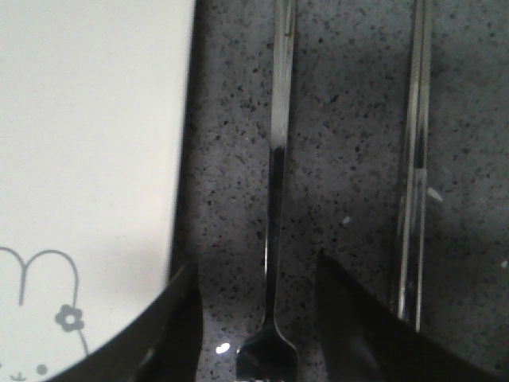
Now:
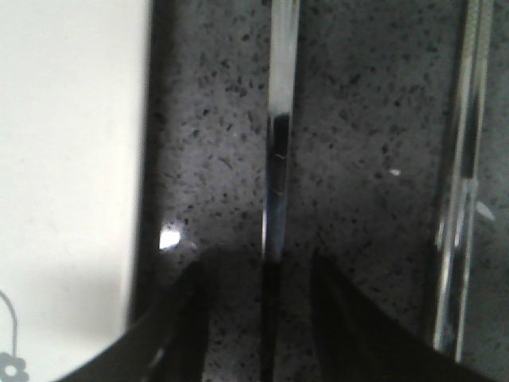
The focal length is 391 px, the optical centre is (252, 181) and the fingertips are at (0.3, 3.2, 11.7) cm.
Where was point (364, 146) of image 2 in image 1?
[342, 147]
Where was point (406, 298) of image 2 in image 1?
[377, 261]
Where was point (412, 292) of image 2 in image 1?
[381, 257]
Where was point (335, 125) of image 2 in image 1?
[320, 131]
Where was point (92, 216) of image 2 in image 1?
[141, 198]
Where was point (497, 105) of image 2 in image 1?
[440, 116]
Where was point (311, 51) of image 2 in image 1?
[302, 79]
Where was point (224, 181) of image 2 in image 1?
[238, 173]
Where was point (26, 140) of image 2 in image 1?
[95, 142]
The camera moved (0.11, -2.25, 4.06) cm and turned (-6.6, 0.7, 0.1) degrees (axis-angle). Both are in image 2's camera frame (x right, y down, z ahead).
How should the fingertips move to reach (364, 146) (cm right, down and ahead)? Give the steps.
Match in image 1: (342, 147)
Lens distortion: small
With the camera's turn undone = (342, 147) rotated by (6.6, -0.7, -0.1) degrees = (338, 101)
Disparity in y = 101 - 146 = -45 px
Pixels from centre = 101 - 181 = -80 px
Depth = (focal length × move down - pixels from centre × move ahead) / disparity = (391 × (-2.25) - (-80) × 4.06) / (-45) = (-879.75 - (-324.8)) / (-45) = -554.95 / (-45) = 12.3 cm
Right of the camera = (x - centre x) × depth / focal length = (364 - 252) × 12.3 / 391 = 3.5 cm
Down from the camera = (y - centre y) × depth / focal length = (146 - 181) × 12.3 / 391 = -1.1 cm
From the fingertips = (right, down, depth) - fingertips = (3.5, -1.1, 12.3) - (0.3, 3.2, 11.7) = (3.2, -4.3, 0.6) cm
Would closing now pinch that exact spot? no
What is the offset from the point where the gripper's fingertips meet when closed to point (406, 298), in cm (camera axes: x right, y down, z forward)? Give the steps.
Match in image 1: (377, 261)
Lens distortion: small
With the camera's turn undone = (377, 261) rotated by (6.6, -0.7, -0.1) degrees = (370, 215)
Disparity in y = 215 - 298 = -83 px
Pixels from centre = 215 - 181 = 34 px
Depth = (focal length × move down - pixels from centre × move ahead) / disparity = (391 × (-2.25) - 34 × 4.06) / (-83) = (-879.75 - 138.04) / (-83) = -1017.79 / (-83) = 12.3 cm
Right of the camera = (x - centre x) × depth / focal length = (406 - 252) × 12.3 / 391 = 4.8 cm
Down from the camera = (y - centre y) × depth / focal length = (298 - 181) × 12.3 / 391 = 3.7 cm
From the fingertips = (right, down, depth) - fingertips = (4.8, 3.7, 12.3) - (0.3, 3.2, 11.7) = (4.5, 0.5, 0.6) cm
Would closing now pinch that exact spot? maybe
